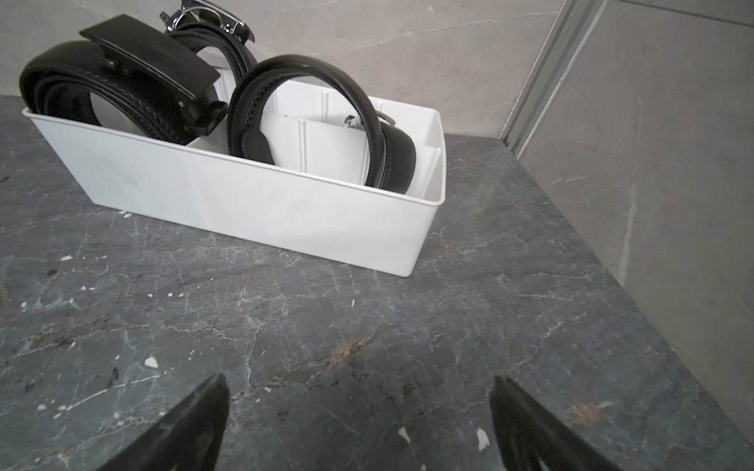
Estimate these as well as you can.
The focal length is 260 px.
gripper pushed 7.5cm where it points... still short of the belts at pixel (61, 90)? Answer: yep
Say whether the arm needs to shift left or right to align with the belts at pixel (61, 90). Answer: left
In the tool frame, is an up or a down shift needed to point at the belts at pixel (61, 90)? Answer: up
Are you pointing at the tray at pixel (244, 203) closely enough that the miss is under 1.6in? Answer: nope
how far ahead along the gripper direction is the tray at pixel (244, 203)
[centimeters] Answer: 13.3cm
